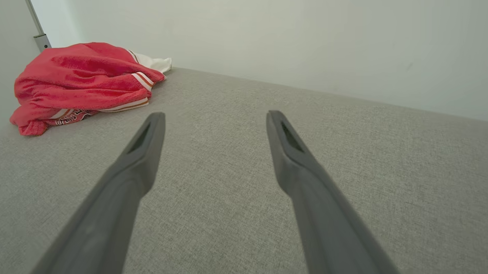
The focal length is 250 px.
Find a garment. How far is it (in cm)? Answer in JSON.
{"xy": [79, 84], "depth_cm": 36.2}
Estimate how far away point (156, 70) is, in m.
0.492
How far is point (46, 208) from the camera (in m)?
0.239
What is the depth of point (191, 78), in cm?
47.1
